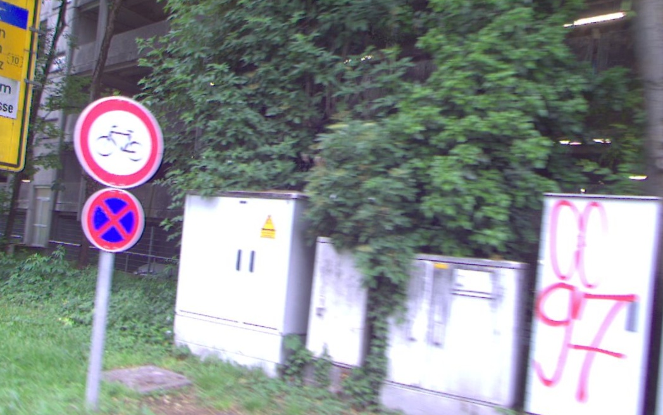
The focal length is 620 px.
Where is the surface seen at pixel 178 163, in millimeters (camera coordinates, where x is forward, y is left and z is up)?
(8287, 2009, 544)

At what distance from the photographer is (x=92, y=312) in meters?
7.60

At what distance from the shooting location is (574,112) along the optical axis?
560cm

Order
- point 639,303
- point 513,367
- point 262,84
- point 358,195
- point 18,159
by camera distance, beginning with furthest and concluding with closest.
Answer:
1. point 18,159
2. point 262,84
3. point 358,195
4. point 513,367
5. point 639,303

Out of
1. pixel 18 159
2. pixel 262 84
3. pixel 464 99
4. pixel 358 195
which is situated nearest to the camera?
pixel 464 99

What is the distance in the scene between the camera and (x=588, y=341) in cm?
458

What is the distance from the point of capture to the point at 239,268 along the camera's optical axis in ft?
21.1

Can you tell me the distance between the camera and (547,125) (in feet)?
19.5

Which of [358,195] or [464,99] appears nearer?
[464,99]

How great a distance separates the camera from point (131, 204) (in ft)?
14.2

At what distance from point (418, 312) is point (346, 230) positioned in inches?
37.2

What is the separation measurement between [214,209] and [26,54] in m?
6.28

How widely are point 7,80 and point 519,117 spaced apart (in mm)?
9010

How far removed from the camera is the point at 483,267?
5.02 metres

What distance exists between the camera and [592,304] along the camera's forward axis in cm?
461

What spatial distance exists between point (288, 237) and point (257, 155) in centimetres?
134

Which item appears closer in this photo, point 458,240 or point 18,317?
point 458,240

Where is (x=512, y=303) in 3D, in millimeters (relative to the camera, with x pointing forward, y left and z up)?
(4857, -1426, -721)

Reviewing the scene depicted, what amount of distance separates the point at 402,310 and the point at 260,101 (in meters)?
3.07

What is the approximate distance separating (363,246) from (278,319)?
1224 mm

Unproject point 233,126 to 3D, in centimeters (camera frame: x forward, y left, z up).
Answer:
(683, 106, 84)

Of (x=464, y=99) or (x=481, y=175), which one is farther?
(x=481, y=175)

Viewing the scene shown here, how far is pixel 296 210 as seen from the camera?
618cm
